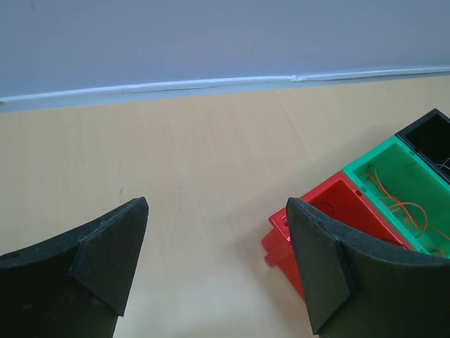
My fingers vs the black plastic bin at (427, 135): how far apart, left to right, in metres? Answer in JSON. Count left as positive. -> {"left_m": -0.328}
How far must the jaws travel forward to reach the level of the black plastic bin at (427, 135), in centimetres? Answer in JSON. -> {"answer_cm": 23.9}
